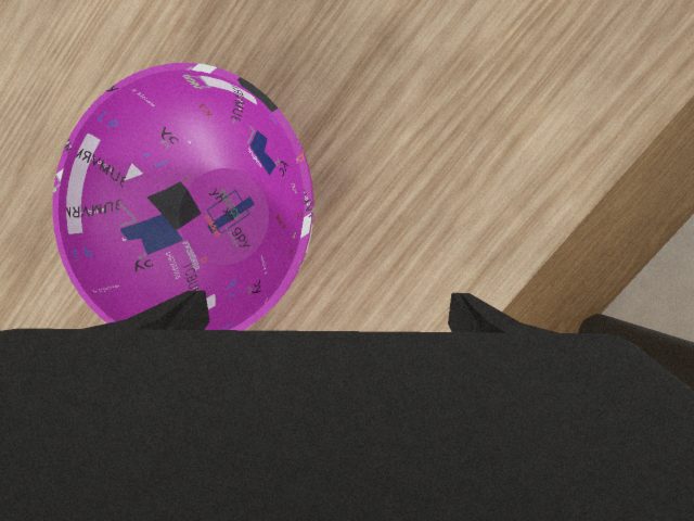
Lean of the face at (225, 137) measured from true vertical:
50 deg
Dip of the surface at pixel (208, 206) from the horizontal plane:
0 deg
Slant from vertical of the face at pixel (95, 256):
24 deg
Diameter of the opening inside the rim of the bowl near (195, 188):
149 mm
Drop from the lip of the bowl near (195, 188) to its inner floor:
55 mm
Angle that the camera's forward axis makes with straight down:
10 deg
